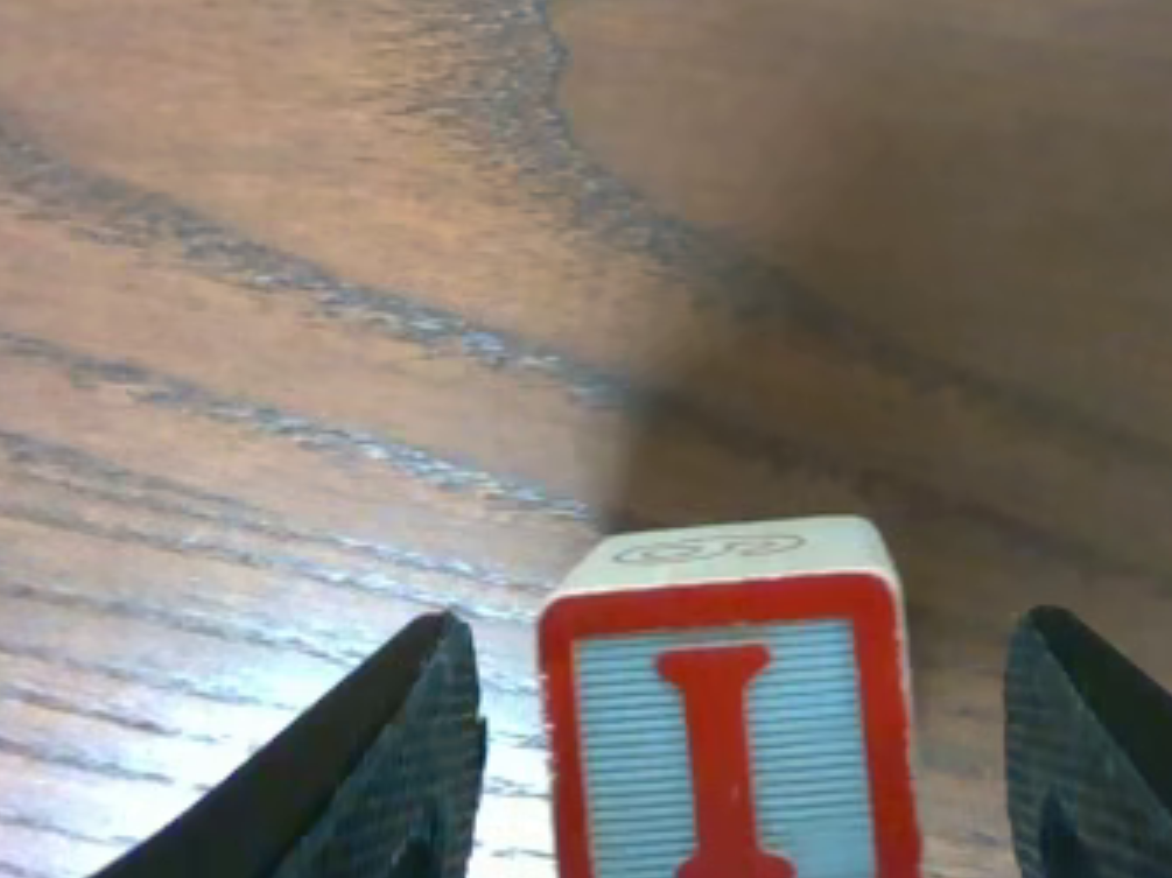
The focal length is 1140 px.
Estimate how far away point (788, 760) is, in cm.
8.2
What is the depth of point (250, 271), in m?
0.126
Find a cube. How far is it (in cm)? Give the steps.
Position in the image: (722, 627)
Endpoints: (552, 738), (908, 715)
Size in the image = √((908 − 552)² + (738 − 715)²) = 357 px
True size ≈ 2.6 cm
Depth = focal length × true size ÷ size in the image = 1140 × 2.6 ÷ 357 = 8.3 cm
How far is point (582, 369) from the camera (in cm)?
12.3
